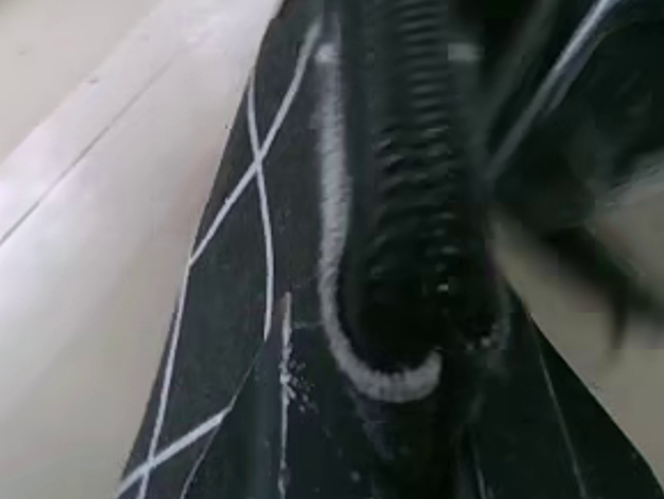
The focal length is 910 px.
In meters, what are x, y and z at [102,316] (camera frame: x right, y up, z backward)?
(-0.049, -0.014, -0.192)

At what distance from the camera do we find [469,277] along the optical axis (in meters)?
0.06

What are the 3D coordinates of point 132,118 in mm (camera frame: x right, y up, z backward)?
(-52, 35, -236)

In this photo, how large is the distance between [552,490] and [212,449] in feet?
0.08

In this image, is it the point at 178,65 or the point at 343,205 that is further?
the point at 178,65

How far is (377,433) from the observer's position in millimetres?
64

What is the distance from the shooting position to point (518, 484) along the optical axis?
2.47 inches

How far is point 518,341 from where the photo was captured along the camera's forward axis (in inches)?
2.96

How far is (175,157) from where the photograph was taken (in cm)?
22.2

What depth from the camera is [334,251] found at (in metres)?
0.07

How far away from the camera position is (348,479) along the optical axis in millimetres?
61

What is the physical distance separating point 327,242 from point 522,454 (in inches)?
0.83

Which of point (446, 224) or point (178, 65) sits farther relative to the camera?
point (178, 65)

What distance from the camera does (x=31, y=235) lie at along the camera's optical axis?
21.4 centimetres

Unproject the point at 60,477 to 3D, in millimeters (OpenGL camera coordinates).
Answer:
(-51, -43, -168)

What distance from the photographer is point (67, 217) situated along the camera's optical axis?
0.708 ft

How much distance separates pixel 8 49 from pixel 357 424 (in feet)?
0.79

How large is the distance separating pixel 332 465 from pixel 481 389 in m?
0.01

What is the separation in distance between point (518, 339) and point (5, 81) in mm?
223

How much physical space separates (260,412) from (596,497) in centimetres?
2.4
